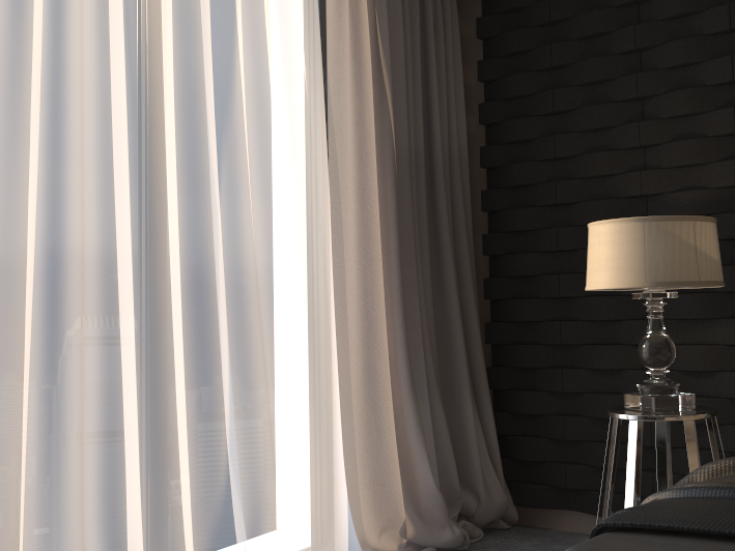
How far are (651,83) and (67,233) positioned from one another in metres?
2.27

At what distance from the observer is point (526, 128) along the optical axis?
393 cm

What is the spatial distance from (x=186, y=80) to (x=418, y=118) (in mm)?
1283

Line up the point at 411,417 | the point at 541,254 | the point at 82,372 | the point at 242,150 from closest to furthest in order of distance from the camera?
the point at 82,372 < the point at 242,150 < the point at 411,417 < the point at 541,254

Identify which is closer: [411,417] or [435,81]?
[411,417]

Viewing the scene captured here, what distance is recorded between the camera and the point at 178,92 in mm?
2848

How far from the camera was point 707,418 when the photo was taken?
9.30ft

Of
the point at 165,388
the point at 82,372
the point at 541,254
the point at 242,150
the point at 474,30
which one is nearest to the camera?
the point at 82,372

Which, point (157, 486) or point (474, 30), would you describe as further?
point (474, 30)

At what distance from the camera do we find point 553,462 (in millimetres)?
3834

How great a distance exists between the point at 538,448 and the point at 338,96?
5.57 feet

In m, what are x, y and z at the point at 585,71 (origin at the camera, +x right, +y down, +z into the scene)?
(0.91, -0.85, 3.72)

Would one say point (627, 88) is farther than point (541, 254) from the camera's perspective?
No

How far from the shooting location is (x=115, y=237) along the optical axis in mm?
2543

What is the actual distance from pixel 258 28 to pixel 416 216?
41.1 inches

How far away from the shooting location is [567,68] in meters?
3.81

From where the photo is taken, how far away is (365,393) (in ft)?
11.4

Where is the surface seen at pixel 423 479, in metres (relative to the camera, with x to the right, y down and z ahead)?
(0.22, 0.78, 3.51)

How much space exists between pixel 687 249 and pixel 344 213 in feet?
4.17

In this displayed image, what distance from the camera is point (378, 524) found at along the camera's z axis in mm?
3489

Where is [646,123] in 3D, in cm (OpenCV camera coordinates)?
(111, -61, 353)

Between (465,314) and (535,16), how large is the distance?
135 centimetres

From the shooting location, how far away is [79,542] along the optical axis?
2456 millimetres
